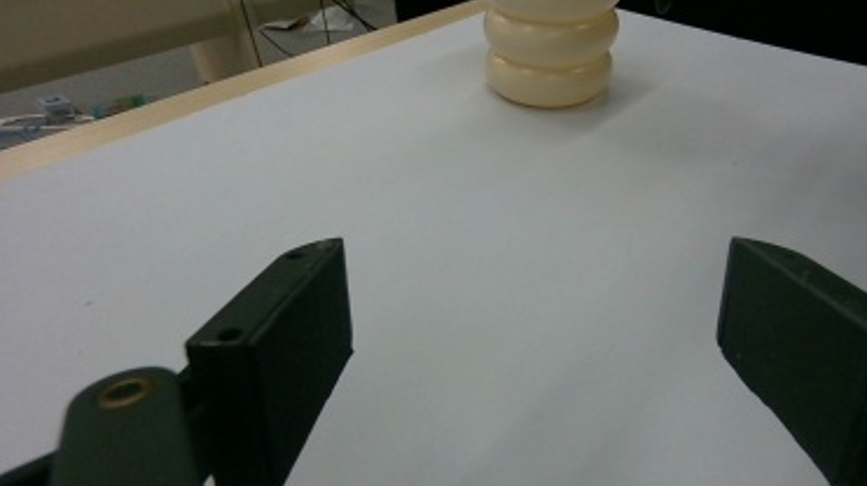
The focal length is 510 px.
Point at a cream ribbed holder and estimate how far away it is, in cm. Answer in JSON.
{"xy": [550, 29], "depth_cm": 35.3}
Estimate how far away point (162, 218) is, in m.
0.296
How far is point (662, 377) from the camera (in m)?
0.214
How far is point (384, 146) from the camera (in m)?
0.357
